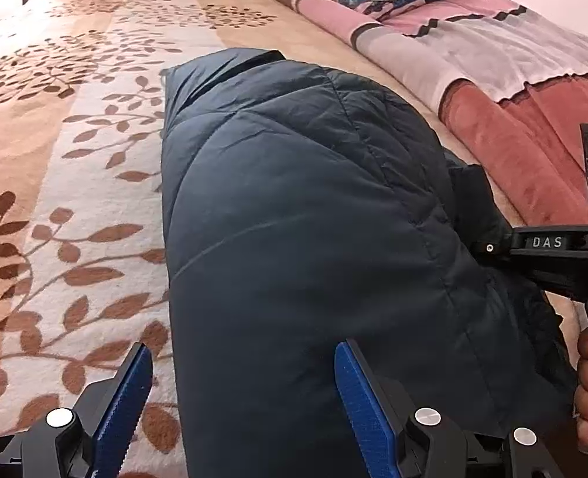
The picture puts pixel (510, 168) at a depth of 44.7 cm.
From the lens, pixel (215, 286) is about 15.0 cm away.
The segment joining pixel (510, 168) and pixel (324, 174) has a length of 41.7 cm.
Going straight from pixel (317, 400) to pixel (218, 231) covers 8.8 cm.
